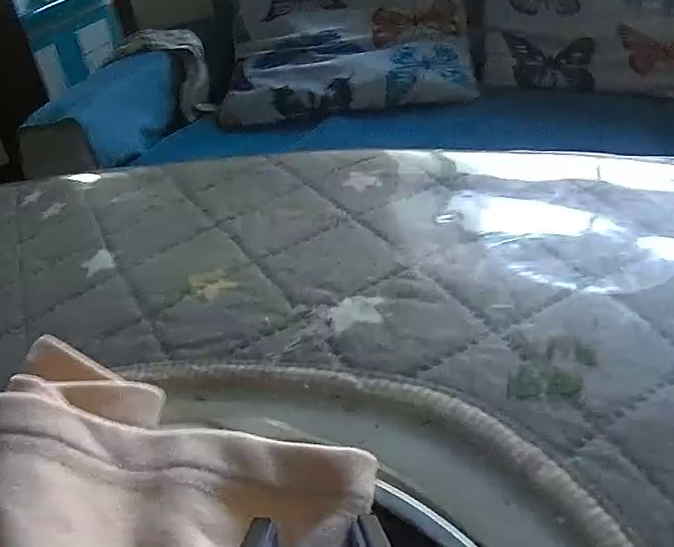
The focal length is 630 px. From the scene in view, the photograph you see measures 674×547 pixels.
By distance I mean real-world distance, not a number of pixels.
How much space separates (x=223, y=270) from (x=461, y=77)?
1.204m

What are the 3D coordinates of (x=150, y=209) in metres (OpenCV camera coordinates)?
(-0.109, -0.040, 0.362)

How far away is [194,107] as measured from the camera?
150.8cm

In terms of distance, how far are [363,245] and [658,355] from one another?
13.7 centimetres

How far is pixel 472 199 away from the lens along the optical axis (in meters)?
0.302

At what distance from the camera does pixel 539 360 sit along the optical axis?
0.204m

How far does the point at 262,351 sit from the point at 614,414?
12.7cm

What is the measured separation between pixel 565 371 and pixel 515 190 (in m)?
0.128

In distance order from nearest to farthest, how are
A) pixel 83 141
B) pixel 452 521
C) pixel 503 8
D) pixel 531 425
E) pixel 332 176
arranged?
pixel 452 521, pixel 531 425, pixel 332 176, pixel 83 141, pixel 503 8

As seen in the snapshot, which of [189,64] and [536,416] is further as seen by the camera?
[189,64]

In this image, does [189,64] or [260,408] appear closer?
[260,408]

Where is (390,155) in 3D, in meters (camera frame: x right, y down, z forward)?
(0.031, -0.069, 0.360)

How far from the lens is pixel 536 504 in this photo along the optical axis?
15.8 cm

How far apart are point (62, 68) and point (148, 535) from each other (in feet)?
10.535

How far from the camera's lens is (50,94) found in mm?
2717

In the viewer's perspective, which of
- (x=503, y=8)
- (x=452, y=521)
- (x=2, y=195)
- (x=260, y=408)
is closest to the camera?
(x=452, y=521)

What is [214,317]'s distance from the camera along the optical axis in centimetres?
25.7

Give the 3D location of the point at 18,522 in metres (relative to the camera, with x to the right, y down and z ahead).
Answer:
(-0.081, 0.060, 0.134)

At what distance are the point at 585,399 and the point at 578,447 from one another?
0.82 inches

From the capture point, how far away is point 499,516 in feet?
0.518

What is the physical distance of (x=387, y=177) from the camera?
0.336 meters

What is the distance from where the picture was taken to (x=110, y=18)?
124.33 inches

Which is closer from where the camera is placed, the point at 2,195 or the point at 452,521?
the point at 452,521
